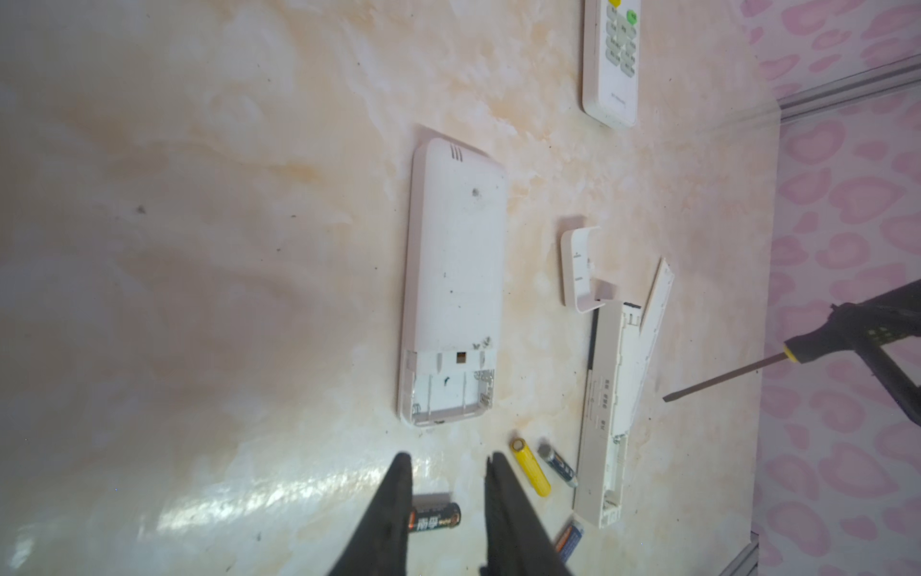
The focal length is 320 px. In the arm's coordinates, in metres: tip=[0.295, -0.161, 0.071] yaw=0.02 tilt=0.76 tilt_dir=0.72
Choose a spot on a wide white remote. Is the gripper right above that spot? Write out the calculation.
Wide white remote: pixel (454, 279)
Where the gripper would land: (361, 408)
Error right in the picture ≈ 0.037 m
Error up in the picture ≈ 0.054 m
Picture right, in the arm's axes = (cos(yaw), sin(yaw)) = (cos(0.02), sin(0.02)) = (1.000, 0.020)
Picture up, in the arm's axes = (-sin(yaw), cos(yaw)) = (-0.020, 1.000)
Move = error right × picture right + error up × picture up = 0.037 × (1.000, 0.020) + 0.054 × (-0.020, 1.000) = (0.036, 0.055) m
Goal = tip + move = (0.295, -0.161) + (0.036, 0.055) = (0.331, -0.106) m
Distance to move = √(0.036² + 0.055²) = 0.066 m
Lined up (within 0.02 m)? 0.066 ≥ 0.02, so no
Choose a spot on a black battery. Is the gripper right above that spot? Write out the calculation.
Black battery: pixel (434, 519)
Where the gripper would land: (361, 408)
Error right in the picture ≈ 0.035 m
Error up in the picture ≈ -0.058 m
Picture right, in the arm's axes = (cos(yaw), sin(yaw)) = (cos(0.02), sin(0.02)) = (1.000, 0.020)
Picture up, in the arm's axes = (-sin(yaw), cos(yaw)) = (-0.020, 1.000)
Move = error right × picture right + error up × picture up = 0.035 × (1.000, 0.020) + (-0.058) × (-0.020, 1.000) = (0.036, -0.057) m
Goal = tip + move = (0.295, -0.161) + (0.036, -0.057) = (0.331, -0.218) m
Distance to move = √(0.036² + (-0.057)²) = 0.067 m
Lined up (within 0.02 m)? 0.067 ≥ 0.02, so no
